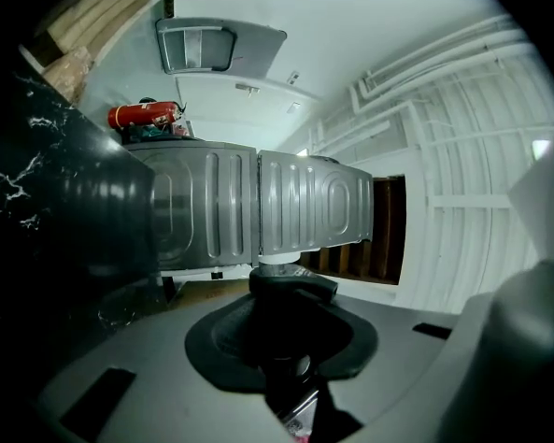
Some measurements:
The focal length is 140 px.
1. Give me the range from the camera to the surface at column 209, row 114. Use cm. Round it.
190 cm.
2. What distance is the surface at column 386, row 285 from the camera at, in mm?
1389 mm.
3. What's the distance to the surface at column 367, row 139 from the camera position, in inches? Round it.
58 in.
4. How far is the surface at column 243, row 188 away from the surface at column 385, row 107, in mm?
1894 mm.
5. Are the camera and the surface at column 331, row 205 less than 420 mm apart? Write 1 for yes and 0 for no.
0
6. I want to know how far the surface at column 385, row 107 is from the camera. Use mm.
1094 mm.
